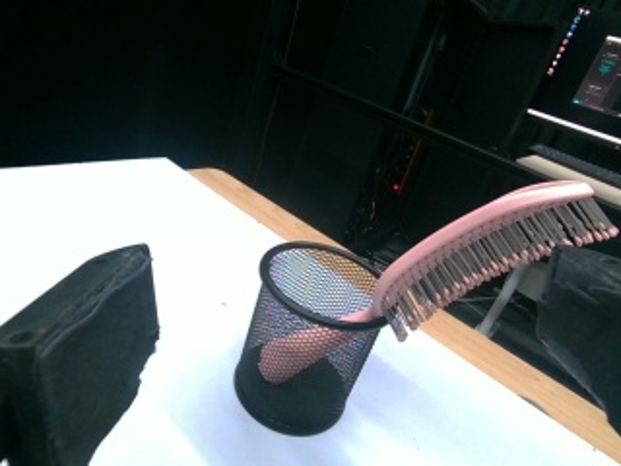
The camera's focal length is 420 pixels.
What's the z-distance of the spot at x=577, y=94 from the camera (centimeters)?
About 134.9 cm.
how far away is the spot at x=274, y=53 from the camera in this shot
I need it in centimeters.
About 138.5 cm.
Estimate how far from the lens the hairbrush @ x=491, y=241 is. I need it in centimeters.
About 19.1 cm.
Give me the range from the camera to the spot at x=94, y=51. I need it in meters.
About 1.096 m.
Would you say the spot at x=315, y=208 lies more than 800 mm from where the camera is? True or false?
True.
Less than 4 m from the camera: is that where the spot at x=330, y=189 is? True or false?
True.
